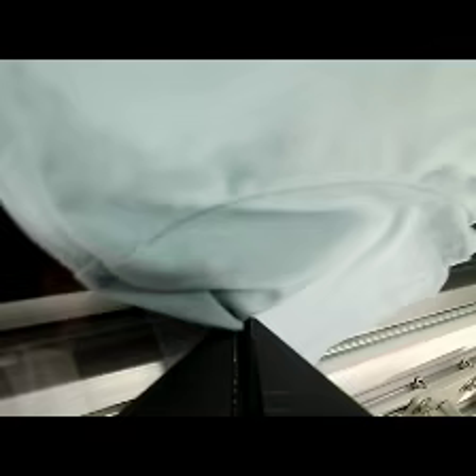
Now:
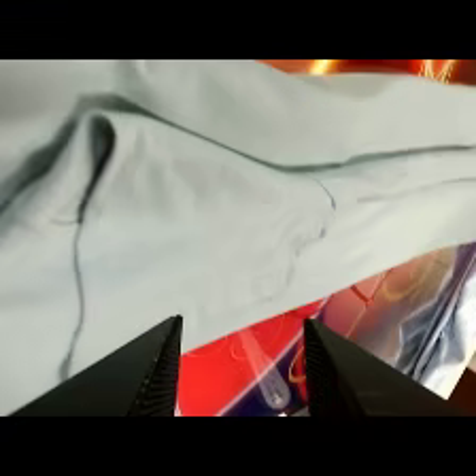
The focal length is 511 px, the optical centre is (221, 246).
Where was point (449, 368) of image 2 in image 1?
out of view
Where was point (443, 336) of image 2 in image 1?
out of view
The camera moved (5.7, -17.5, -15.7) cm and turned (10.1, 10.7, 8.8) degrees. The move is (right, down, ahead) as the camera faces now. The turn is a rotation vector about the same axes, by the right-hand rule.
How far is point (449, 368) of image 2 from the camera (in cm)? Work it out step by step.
Same point in image 1: out of view, so can't triangulate
Estimated depth: about 83.8 cm
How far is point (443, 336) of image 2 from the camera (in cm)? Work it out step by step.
Same point in image 1: out of view, so can't triangulate
Estimated depth: about 81.3 cm
